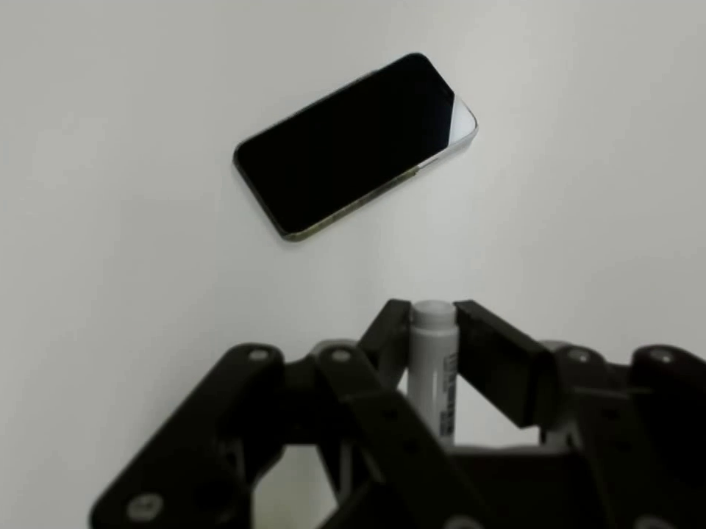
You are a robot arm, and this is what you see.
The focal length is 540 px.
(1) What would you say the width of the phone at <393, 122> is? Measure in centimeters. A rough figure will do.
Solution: 8 cm
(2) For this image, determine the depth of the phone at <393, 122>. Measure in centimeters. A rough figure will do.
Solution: 35 cm
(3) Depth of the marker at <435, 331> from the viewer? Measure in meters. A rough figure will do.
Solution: 0.15 m
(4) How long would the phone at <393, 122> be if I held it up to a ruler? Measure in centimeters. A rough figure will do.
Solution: 15 cm
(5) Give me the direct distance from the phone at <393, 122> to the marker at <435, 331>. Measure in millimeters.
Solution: 227 mm
